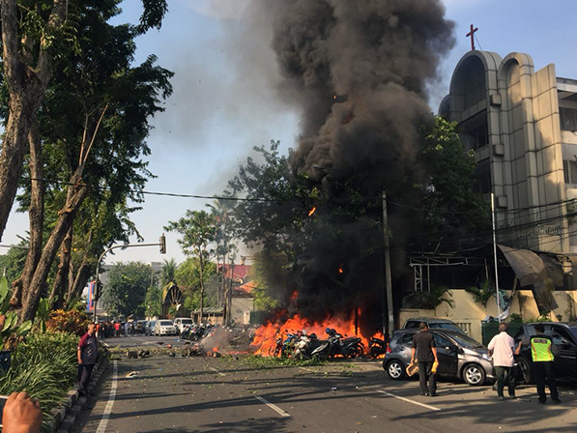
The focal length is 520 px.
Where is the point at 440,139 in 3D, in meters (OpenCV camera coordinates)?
(8.52, -4.31, 28.94)

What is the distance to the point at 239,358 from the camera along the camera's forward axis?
23299mm

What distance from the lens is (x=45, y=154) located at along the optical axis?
944 inches

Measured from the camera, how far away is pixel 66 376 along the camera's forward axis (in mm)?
12592

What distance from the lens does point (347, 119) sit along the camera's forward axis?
2887 cm

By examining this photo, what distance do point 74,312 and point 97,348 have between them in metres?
9.60

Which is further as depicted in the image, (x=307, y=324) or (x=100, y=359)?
(x=307, y=324)

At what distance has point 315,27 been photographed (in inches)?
1217

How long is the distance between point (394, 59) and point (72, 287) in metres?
25.7

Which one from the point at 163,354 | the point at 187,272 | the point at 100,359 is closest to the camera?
the point at 100,359

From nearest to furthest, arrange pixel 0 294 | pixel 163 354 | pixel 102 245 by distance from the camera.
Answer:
pixel 0 294
pixel 163 354
pixel 102 245

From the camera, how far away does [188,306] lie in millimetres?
72452

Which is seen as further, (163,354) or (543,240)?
(543,240)

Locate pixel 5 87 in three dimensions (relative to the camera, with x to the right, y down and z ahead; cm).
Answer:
(-929, -424, 1695)

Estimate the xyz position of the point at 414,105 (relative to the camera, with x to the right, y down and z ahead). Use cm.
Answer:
(673, -592, 2760)

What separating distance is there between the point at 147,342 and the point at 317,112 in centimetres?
2142

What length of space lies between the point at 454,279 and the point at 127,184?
61.5 feet

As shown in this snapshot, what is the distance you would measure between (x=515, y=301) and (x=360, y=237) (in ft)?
30.7

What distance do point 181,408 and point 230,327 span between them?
23.6 metres

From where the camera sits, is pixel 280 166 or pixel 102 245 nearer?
pixel 280 166

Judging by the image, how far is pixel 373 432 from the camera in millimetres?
7827

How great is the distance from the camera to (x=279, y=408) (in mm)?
9930

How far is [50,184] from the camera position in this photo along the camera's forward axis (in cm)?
2550
